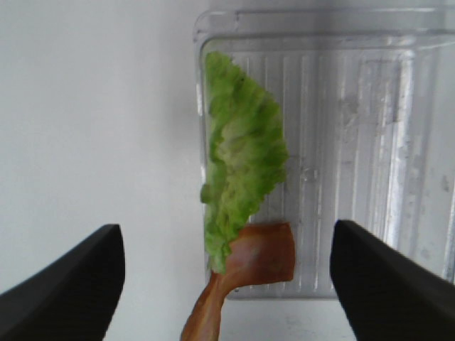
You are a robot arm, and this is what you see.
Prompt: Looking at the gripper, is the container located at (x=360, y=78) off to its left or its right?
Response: From what I can see, right.

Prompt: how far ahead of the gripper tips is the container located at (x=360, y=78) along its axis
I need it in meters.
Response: 0.115 meters or so.

